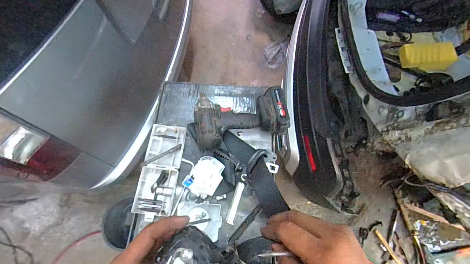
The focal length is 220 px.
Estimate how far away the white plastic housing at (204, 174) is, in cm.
52.5
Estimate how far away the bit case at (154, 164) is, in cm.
54.7
